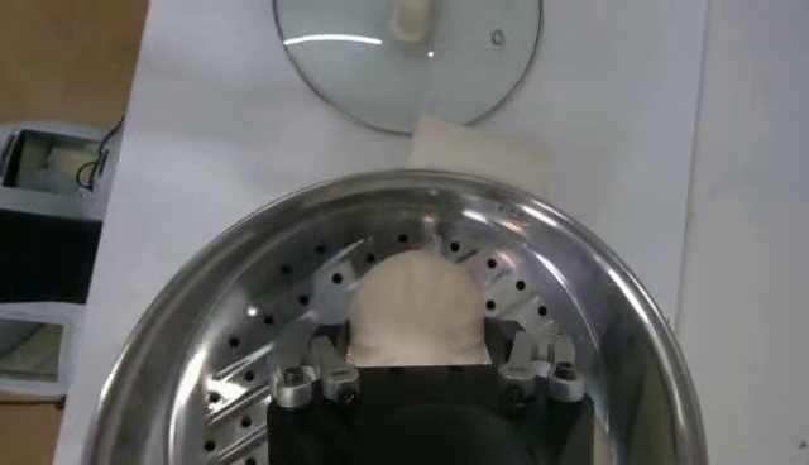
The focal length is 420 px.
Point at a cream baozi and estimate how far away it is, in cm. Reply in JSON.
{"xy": [415, 302], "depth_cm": 22.7}
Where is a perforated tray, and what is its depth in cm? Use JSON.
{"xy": [253, 331], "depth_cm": 27.0}
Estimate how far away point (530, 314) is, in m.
0.277
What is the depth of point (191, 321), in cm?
23.8
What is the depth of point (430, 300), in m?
0.227
